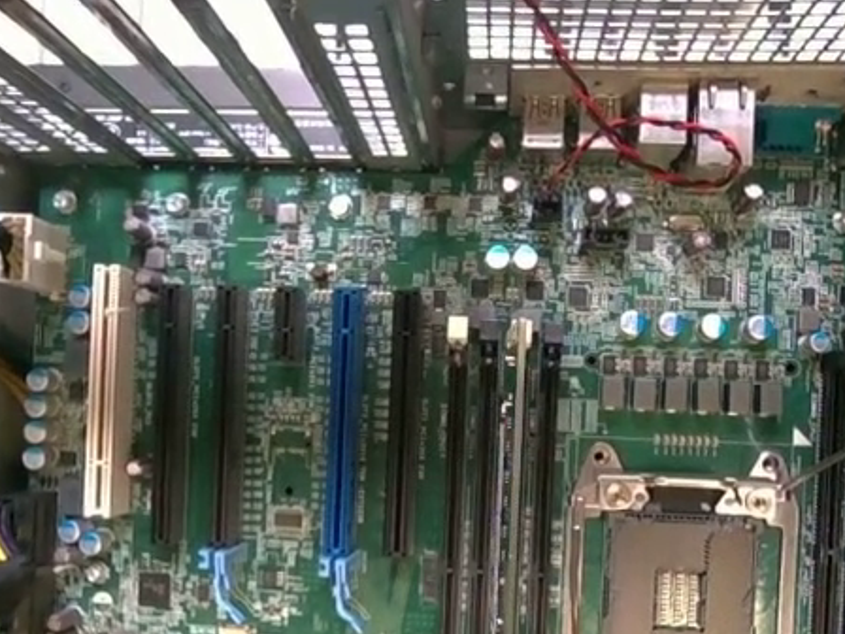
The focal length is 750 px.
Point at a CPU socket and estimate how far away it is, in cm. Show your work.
Position in the image: (679, 593)
Edges: (562, 595), (794, 602)
Apparent size = √((794 - 562)² + (602 - 595)²) = 232 px
True size ≈ 7.8 cm
Distance = focal length · true size / apparent size = 750 · 7.8 / 232 = 25.2 cm
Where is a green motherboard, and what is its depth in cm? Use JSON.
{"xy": [698, 283], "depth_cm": 25.2}
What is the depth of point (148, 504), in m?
0.264
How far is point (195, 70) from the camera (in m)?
0.191
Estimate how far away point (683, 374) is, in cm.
25.1
